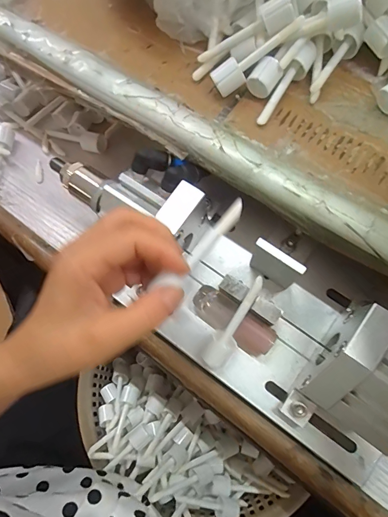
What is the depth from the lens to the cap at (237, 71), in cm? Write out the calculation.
Edges: (214, 84), (304, 21)
Real size across the view: about 8.3 cm
Apparent size = sqrt((304 - 214)^2 + (84 - 21)^2) = 110 px
Focal length: about 350 px
Distance = focal length * real size / apparent size = 350 * 8.3 / 110 = 26.4 cm
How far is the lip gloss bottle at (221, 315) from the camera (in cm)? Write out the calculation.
Edges: (194, 295), (271, 348)
Real size across the view: about 7.4 cm
Apparent size = sqrt((271 - 194)^2 + (348 - 295)^2) = 93 px
Distance = focal length * real size / apparent size = 350 * 7.4 / 93 = 27.8 cm
